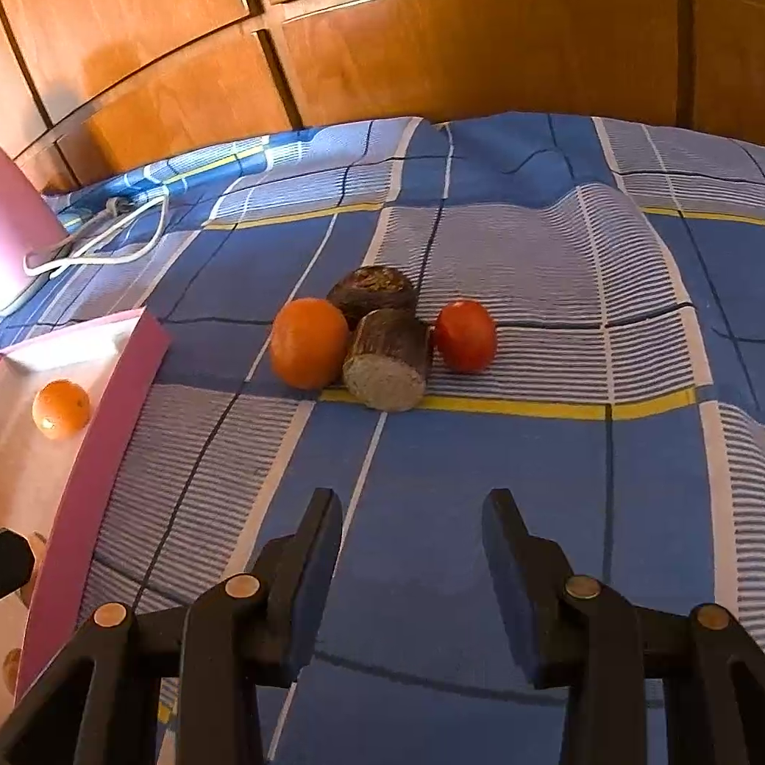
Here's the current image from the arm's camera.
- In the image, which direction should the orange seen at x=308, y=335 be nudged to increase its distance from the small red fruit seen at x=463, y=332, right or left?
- Left
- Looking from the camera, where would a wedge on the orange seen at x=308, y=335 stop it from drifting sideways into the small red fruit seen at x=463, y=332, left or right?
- Right
